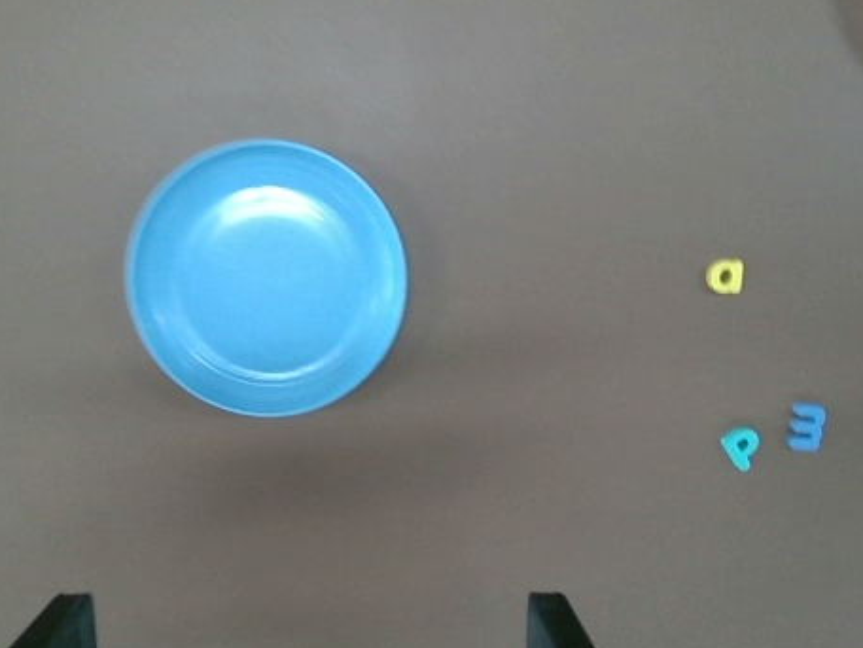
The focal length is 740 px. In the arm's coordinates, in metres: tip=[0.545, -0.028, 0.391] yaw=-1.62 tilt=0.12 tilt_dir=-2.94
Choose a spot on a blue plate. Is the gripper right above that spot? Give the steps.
Blue plate: pixel (267, 275)
Spot straight below the gripper: (330, 312)
Gap right in the image ≈ -0.045 m
Gap up in the image ≈ 0.029 m
Image right, in the arm's axes = (cos(yaw), sin(yaw)) = (cos(-1.62), sin(-1.62)) = (-0.049, -0.999)
Image up, in the arm's axes = (-sin(yaw), cos(yaw)) = (0.999, -0.049)
Move = gap right · image right + gap up · image up = -0.045 · (-0.049, -0.999) + 0.029 · (0.999, -0.049) = (0.031, 0.044) m
New position = tip + move = (0.545, -0.028) + (0.031, 0.044) = (0.576, 0.016) m
Distance to move = √(0.031² + 0.044²) = 0.054 m
Lined up (within 0.02 m)? 0.054 ≥ 0.02, so no
